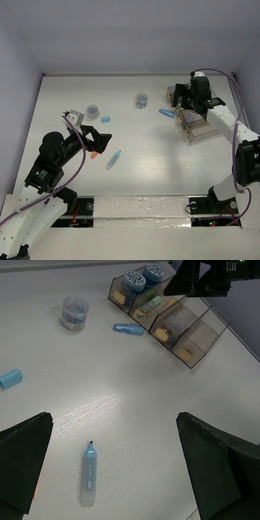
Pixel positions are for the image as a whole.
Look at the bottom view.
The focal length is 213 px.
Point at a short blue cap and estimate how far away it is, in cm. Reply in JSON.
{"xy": [10, 378], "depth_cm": 38.3}
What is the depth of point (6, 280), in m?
0.52
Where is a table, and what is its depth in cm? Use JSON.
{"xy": [110, 384], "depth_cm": 46.6}
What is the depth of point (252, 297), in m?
0.70
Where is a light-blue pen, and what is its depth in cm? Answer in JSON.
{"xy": [88, 474], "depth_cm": 35.5}
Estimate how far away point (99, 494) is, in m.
0.35
